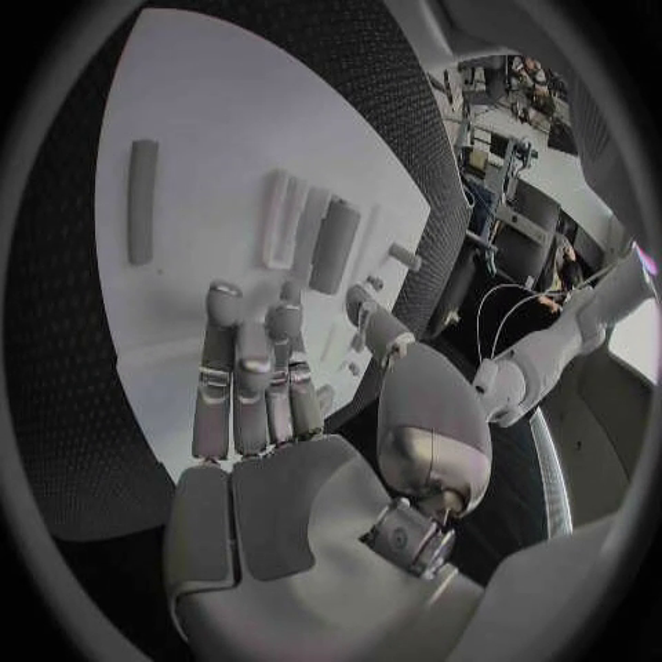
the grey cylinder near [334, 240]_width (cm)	2.5
